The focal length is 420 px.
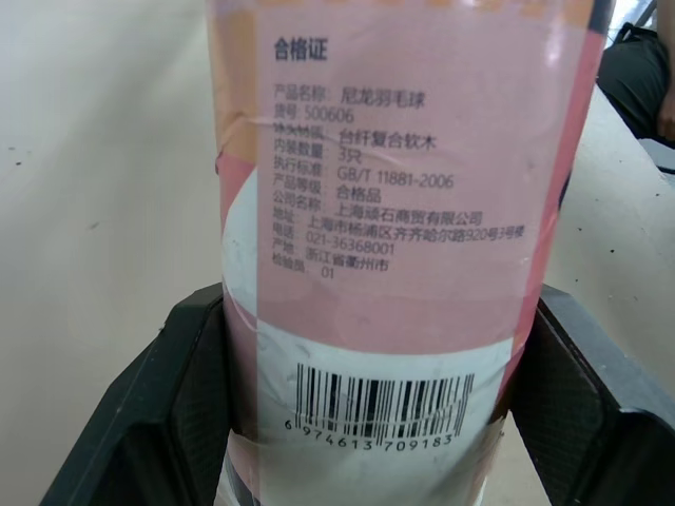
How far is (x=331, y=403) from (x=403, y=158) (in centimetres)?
3.7

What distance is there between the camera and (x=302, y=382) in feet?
0.204

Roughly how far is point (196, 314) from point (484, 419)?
52 millimetres

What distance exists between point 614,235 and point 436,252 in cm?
20.4

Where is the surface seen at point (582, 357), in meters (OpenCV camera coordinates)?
(0.036, 0.016, 0.061)

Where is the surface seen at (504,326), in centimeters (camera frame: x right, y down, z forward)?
(2.5, 1.1, 6.2)

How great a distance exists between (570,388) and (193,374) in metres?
0.058

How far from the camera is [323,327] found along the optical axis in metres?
0.059

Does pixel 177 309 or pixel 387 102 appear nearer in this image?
pixel 387 102

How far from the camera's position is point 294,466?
0.226 feet

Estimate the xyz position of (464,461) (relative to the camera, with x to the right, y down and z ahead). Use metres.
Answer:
(0.021, 0.035, 0.070)

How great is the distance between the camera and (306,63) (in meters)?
0.053

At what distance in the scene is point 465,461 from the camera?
7.0cm

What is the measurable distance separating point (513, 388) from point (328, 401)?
3.4cm

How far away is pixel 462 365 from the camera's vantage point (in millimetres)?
61

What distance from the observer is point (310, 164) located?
5.5cm

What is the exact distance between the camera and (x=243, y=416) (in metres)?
0.074

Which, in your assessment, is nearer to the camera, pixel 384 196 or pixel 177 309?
pixel 384 196

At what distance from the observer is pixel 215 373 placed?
72 millimetres

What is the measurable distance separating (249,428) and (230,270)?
0.096 ft

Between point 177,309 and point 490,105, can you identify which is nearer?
point 490,105
